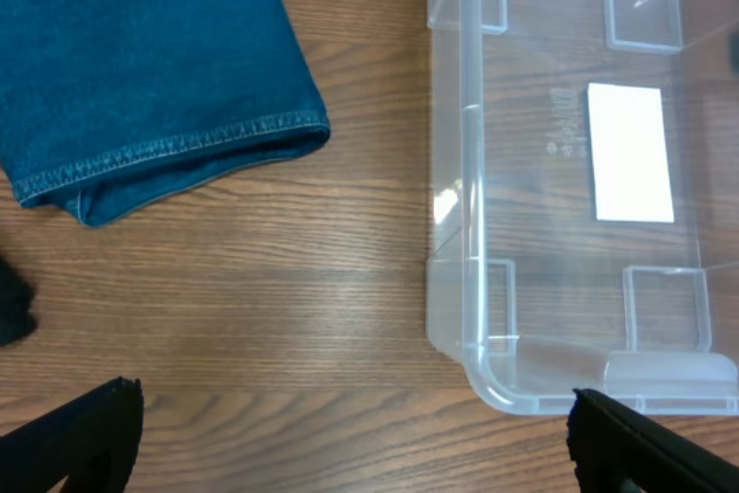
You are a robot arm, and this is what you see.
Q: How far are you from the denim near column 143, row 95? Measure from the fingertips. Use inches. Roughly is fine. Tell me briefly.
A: About 11 in.
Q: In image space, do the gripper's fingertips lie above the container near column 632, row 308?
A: No.
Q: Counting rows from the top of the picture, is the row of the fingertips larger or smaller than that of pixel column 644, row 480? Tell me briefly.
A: The row number is smaller for the fingertips.
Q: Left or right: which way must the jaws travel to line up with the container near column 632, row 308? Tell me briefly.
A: Pretty sure it's right.
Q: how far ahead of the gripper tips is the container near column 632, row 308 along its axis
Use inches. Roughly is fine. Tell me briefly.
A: Estimated 9 in.
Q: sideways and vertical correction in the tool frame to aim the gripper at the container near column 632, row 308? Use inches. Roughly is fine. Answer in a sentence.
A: It's 9 in to the right and 5 in down in the gripper's frame.
